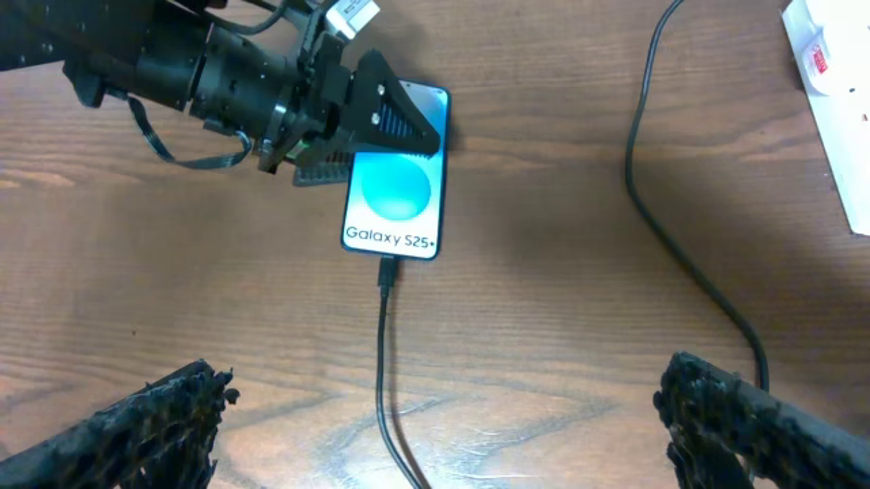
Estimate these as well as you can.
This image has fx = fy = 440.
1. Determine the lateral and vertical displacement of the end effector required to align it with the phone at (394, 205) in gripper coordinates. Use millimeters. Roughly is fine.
left 30, down 49
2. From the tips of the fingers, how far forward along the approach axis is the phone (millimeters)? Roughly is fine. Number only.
261
